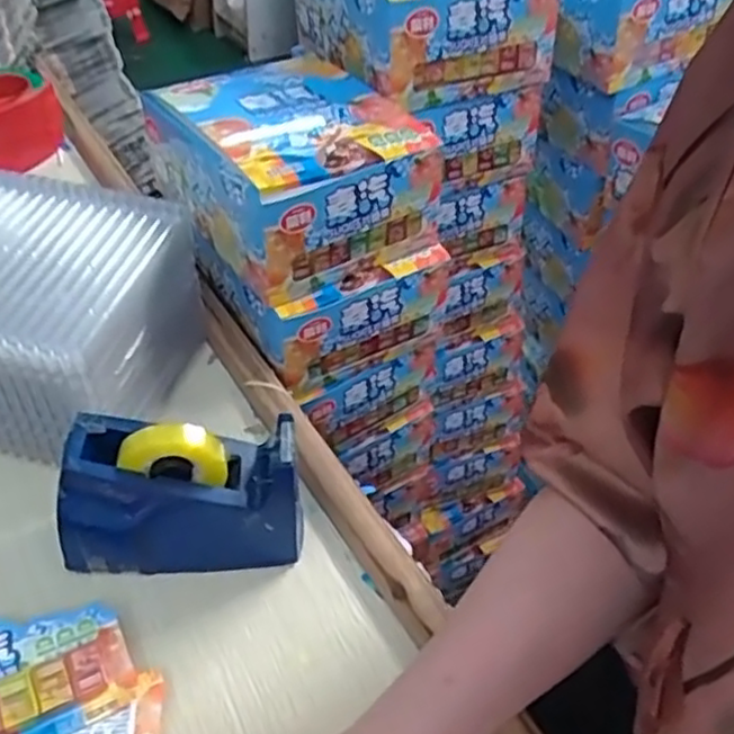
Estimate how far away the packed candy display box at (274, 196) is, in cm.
59.5
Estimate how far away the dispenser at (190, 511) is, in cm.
44.4
